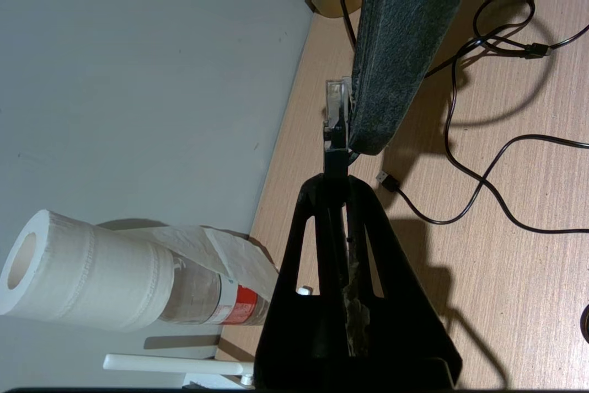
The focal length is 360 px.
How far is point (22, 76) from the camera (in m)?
0.310
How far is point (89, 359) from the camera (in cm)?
37.1
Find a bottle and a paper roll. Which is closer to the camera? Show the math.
Bottle: pixel (209, 299), depth ≈ 36.0 cm
Paper roll: pixel (87, 276), depth ≈ 26.1 cm
Compare the depths: 26.1 < 36.0
Answer: paper roll
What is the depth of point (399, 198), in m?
0.425
